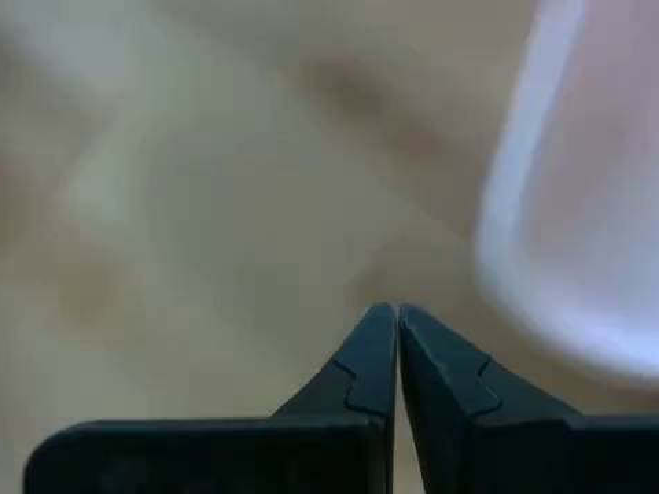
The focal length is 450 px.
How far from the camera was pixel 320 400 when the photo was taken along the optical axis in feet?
0.20

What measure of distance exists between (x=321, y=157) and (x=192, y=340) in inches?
3.40

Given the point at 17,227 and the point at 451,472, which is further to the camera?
the point at 17,227

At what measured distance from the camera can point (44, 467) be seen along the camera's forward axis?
0.04 m

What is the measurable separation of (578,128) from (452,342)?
0.337 feet

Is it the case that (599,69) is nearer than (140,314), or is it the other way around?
(599,69)

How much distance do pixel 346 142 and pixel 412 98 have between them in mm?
29

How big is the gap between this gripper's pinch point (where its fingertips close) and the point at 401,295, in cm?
4.6

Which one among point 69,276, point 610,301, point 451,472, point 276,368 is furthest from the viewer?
point 69,276

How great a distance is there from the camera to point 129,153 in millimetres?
195

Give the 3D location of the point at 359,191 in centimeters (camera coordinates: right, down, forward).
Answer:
(1.1, -2.0, 16.2)

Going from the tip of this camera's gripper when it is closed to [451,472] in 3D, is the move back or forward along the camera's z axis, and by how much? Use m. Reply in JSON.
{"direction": "back", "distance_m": 0.043}

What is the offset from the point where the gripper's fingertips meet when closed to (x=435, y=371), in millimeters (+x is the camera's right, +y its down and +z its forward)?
(-2, 1, -38)

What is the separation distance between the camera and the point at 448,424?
0.06 m

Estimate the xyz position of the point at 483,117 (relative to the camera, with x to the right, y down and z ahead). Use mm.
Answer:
(54, -45, 151)

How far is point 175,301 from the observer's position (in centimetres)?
18.1

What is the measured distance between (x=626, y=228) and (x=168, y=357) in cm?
17.0

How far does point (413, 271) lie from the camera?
0.15m

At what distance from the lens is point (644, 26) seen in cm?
13.8

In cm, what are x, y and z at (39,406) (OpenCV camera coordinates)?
(-12.1, 6.7, 19.6)

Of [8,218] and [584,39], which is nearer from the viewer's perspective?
[584,39]

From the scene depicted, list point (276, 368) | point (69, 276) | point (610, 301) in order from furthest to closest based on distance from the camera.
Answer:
point (69, 276)
point (276, 368)
point (610, 301)

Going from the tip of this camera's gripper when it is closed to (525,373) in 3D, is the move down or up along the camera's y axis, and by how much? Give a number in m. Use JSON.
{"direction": "down", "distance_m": 0.022}

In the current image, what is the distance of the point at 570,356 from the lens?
135 millimetres

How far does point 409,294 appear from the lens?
6.01 inches

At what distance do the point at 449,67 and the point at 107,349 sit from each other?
17.2 cm

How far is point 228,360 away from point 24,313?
0.329ft
